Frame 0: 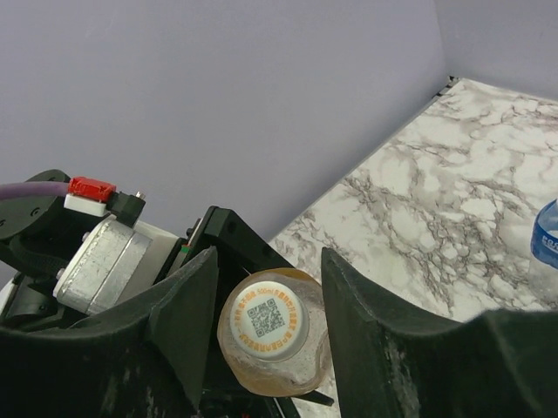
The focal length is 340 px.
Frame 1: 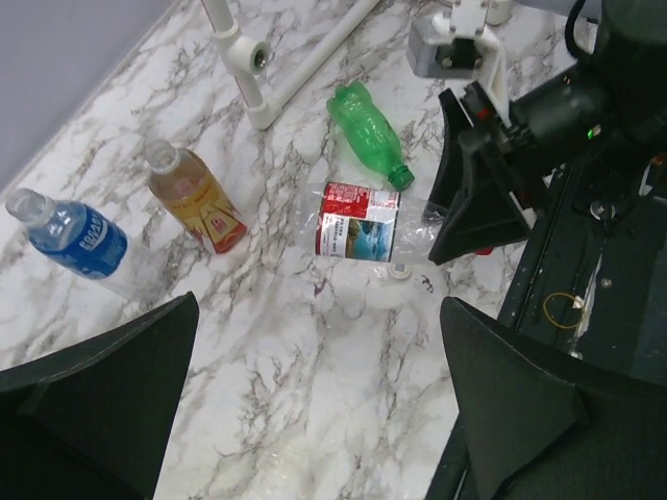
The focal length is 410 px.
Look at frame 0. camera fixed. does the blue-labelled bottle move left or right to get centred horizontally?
left
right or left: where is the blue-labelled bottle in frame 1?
left
